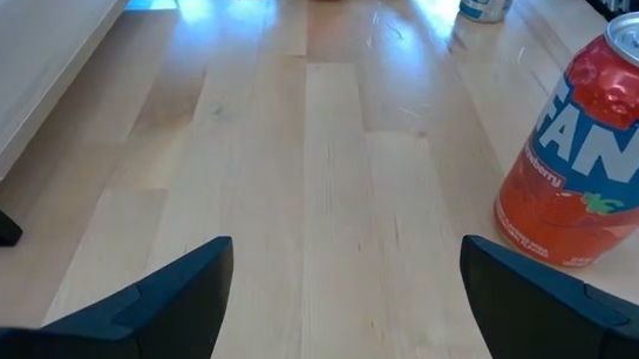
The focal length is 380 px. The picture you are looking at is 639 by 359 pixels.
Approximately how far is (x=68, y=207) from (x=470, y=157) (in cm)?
28.4

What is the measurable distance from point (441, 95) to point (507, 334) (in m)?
0.277

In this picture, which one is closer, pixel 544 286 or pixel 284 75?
pixel 544 286

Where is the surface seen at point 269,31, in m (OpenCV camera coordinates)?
(-0.054, -0.158, 0.404)

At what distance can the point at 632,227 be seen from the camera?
0.186 metres

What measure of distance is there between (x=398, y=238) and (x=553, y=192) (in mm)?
86

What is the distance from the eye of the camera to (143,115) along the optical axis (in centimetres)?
31.1

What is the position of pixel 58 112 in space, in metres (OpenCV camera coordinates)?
(-0.223, -0.057, 0.314)

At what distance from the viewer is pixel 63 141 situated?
29.1 centimetres

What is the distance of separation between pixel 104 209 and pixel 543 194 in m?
0.261

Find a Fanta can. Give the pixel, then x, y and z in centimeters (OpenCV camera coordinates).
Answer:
(595, 160), at (11.7, -0.8, 16.4)

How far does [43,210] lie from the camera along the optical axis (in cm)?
24.5

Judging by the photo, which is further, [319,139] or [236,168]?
[319,139]

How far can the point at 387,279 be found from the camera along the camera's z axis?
21.6 cm

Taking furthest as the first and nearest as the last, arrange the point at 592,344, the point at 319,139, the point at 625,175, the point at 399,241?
the point at 319,139 > the point at 399,241 > the point at 625,175 > the point at 592,344

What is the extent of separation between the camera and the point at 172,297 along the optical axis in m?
0.069

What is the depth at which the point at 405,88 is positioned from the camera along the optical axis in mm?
338

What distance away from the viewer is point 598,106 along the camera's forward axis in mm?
155
